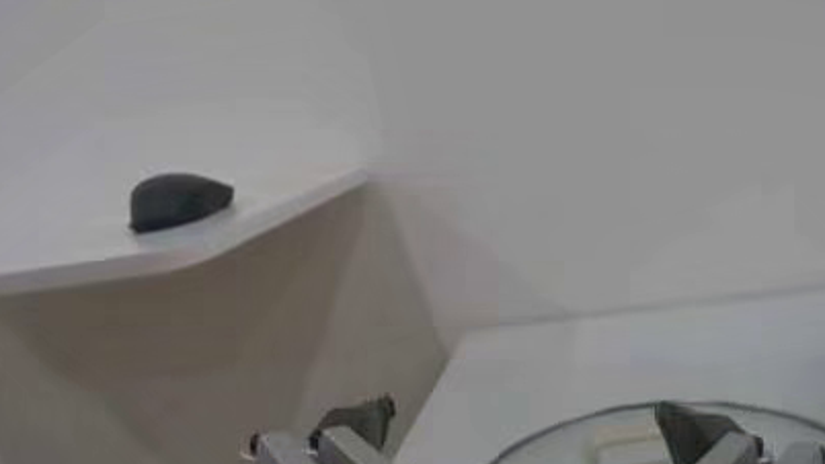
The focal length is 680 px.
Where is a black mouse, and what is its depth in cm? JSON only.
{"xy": [173, 198], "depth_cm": 55.1}
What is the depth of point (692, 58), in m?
0.67
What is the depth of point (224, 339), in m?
0.85
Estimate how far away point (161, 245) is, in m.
0.47
